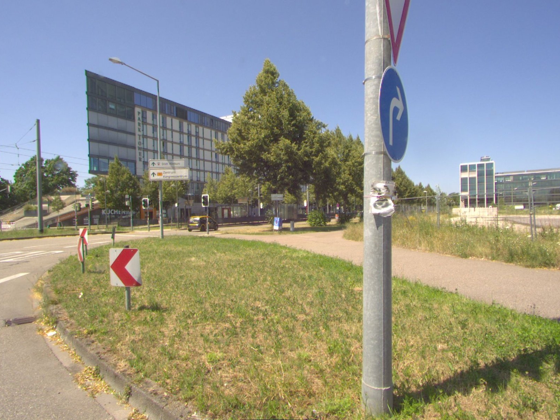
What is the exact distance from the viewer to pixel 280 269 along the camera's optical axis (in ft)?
27.3

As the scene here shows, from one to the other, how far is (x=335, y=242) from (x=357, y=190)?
30205mm

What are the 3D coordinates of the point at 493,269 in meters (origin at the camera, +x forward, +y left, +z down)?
(8.49, -5.21, 1.40)

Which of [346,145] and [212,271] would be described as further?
[346,145]

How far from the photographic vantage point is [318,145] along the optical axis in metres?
27.3

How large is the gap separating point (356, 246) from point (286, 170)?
45.1ft

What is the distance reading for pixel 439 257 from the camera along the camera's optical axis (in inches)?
421

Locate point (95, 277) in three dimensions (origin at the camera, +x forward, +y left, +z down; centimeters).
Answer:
(703, 383, 134)

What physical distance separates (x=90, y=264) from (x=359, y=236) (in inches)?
482

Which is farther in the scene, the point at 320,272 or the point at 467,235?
the point at 467,235

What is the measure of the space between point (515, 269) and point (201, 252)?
959 centimetres

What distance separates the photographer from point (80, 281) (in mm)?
6389

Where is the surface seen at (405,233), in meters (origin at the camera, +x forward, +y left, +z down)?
(13.68, -4.96, 0.90)

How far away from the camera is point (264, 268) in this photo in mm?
8679

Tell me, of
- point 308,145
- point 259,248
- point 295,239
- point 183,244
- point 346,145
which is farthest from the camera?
point 346,145

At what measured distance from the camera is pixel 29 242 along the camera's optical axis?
1898 centimetres

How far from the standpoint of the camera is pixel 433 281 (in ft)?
24.1

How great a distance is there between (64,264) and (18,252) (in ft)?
24.2

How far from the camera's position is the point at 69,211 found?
63.3 meters

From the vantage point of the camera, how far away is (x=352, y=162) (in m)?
46.0

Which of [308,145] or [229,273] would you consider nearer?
[229,273]

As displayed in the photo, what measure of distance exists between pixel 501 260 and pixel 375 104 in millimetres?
9180

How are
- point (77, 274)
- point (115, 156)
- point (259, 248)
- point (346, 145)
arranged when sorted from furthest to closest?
point (115, 156)
point (346, 145)
point (259, 248)
point (77, 274)
